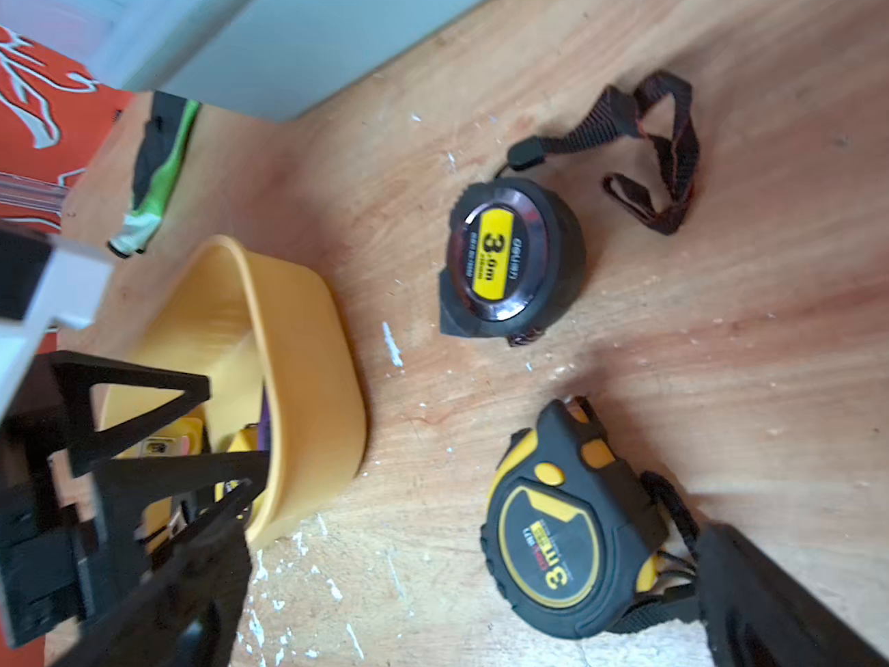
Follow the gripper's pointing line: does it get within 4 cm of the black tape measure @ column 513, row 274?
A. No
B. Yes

B.

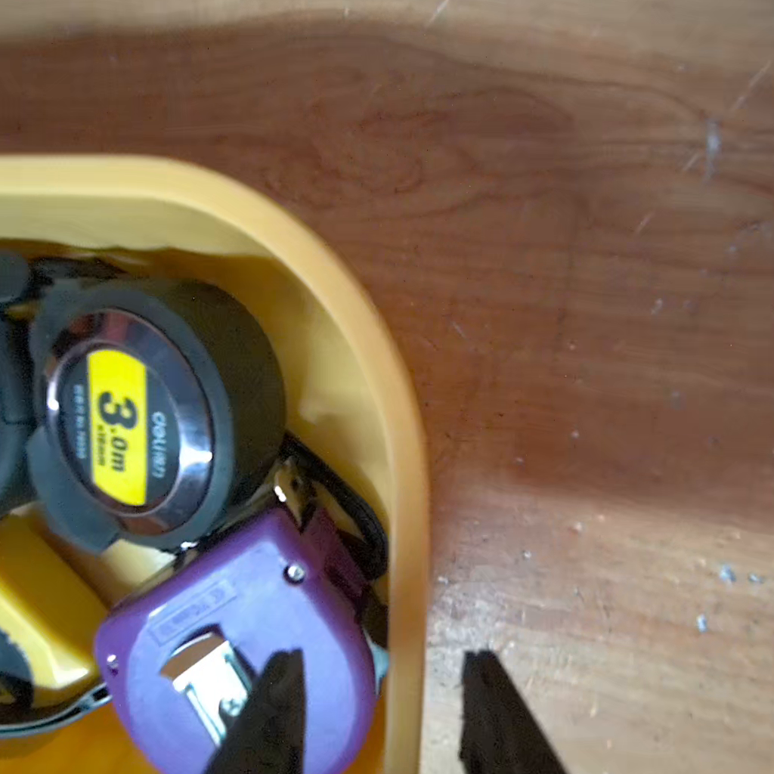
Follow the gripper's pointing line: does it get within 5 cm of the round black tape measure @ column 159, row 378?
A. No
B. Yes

A.

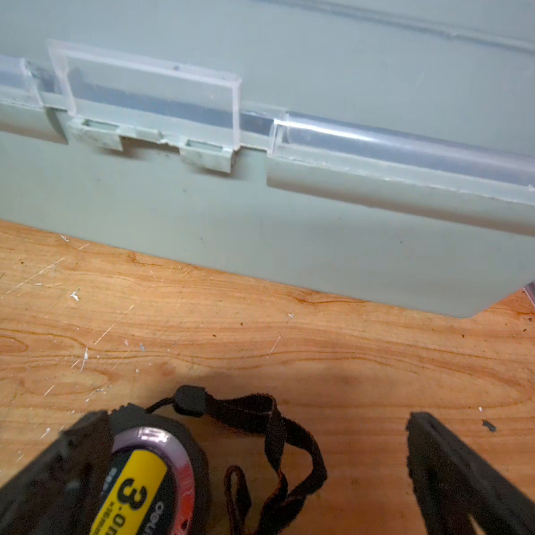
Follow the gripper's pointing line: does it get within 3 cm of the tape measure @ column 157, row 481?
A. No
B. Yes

A.

